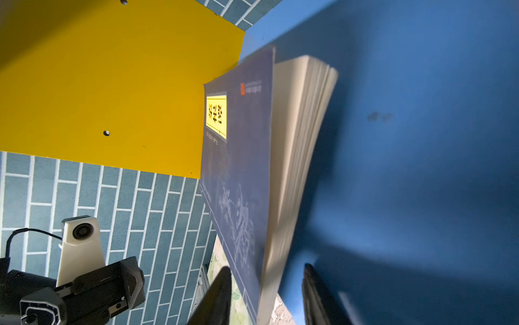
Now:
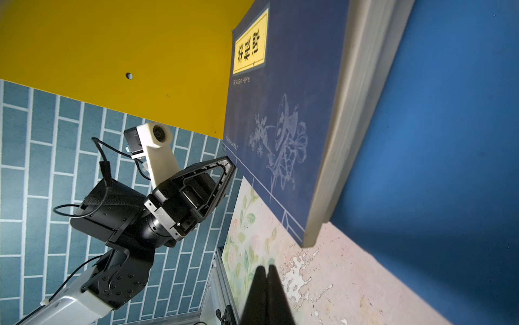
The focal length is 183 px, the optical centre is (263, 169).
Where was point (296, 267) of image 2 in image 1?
hidden
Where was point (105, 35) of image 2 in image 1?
[82, 101]
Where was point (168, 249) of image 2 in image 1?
[152, 271]
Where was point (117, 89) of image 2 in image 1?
[95, 145]
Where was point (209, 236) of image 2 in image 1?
[194, 255]
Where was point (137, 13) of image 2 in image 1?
[112, 79]
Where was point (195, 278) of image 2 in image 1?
[181, 297]
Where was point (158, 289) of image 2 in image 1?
[143, 312]
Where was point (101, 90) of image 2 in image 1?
[79, 147]
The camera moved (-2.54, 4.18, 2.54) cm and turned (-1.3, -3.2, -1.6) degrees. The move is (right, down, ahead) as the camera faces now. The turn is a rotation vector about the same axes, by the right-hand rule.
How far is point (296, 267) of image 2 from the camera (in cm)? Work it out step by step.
Same point in image 1: hidden, so can't triangulate
Depth: about 31.9 cm
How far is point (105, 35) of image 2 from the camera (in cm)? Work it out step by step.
Same point in image 1: (82, 101)
Lens distortion: small, but non-square pixels can throw off triangulation
Depth: about 17.3 cm
